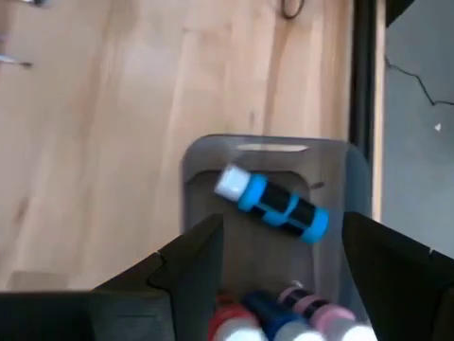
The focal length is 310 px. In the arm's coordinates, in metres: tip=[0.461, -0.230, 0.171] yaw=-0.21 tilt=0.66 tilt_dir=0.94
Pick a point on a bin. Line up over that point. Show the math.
Bin: at (235, 251)
Spot straight below the gripper: (212, 235)
Gap right in the picture ≈ 0.020 m
Gap up in the picture ≈ -0.013 m
Picture right, in the arm's axes = (cos(yaw), sin(yaw)) = (cos(-0.21), sin(-0.21)) = (0.978, -0.208)
Picture up, in the arm's axes = (-sin(yaw), cos(yaw)) = (0.208, 0.978)
Move = gap right × picture right + gap up × picture up = 0.020 × (0.978, -0.208) + (-0.013) × (0.208, 0.978) = (0.017, -0.017) m
Goal = tip + move = (0.461, -0.230) + (0.017, -0.017) = (0.478, -0.247) m
Length of the move = √(0.017² + (-0.017)²) = 0.024 m
Already lined up (within 0.02 m)? 0.024 ≥ 0.02, so no
